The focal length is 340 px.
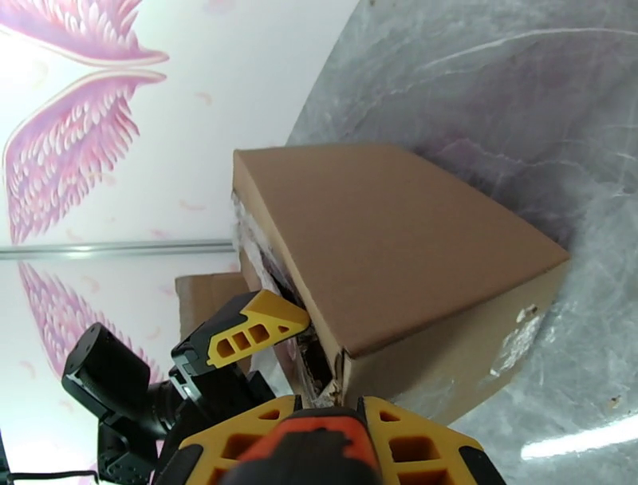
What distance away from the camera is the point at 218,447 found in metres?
0.06

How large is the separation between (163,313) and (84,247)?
333 mm

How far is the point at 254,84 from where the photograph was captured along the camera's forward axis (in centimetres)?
52.9

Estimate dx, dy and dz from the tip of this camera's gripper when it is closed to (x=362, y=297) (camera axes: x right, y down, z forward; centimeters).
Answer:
(1.1, -2.7, 4.4)

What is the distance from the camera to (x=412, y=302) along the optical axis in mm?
130

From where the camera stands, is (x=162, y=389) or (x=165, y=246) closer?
(x=162, y=389)

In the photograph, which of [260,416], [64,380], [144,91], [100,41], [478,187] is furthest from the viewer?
[144,91]

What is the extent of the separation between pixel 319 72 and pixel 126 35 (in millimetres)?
342

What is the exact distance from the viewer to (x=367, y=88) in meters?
0.41

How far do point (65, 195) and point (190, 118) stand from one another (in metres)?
0.40

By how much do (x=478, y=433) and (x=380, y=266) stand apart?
23.1 centimetres

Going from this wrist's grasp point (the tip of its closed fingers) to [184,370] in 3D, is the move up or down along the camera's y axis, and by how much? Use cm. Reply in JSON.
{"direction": "down", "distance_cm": 2.9}

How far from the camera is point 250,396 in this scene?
0.23m

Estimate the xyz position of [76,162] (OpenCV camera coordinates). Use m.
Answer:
(-0.542, -0.174, 0.544)

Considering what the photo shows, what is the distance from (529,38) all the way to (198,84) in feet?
1.64

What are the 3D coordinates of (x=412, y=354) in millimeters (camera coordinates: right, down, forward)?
(33, 44, 126)

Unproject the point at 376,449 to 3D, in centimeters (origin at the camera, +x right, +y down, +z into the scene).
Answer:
(1.0, 4.5, 6.3)

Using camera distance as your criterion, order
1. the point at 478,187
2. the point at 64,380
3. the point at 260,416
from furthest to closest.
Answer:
1. the point at 478,187
2. the point at 64,380
3. the point at 260,416

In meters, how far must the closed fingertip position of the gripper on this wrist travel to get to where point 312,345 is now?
0.08

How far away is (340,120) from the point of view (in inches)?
18.83

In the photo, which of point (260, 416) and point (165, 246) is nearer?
point (260, 416)

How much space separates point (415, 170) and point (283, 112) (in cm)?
43.0

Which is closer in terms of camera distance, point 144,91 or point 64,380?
point 64,380

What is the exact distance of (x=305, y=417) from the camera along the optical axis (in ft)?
0.23

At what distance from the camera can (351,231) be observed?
17.7 centimetres

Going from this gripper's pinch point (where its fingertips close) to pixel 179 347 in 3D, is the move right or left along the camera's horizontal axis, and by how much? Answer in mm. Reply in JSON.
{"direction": "left", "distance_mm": 95}

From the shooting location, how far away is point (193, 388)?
18.5 cm
